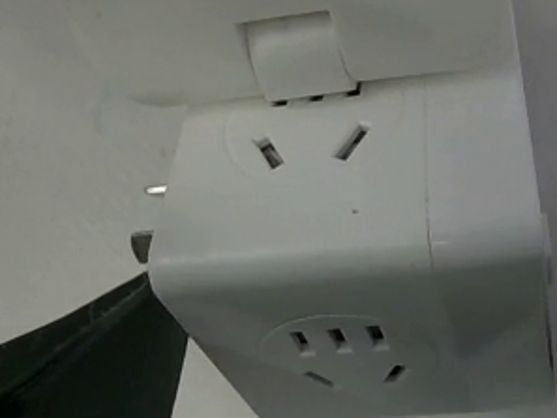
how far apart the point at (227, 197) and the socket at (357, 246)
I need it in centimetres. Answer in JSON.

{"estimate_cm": 2.3}

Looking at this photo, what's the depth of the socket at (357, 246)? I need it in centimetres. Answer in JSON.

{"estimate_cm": 10.1}

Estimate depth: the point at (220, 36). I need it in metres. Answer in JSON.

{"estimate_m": 0.110}

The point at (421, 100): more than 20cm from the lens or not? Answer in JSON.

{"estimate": false}

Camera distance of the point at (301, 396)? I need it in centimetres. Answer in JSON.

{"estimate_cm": 13.2}

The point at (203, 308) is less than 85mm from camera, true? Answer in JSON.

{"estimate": false}

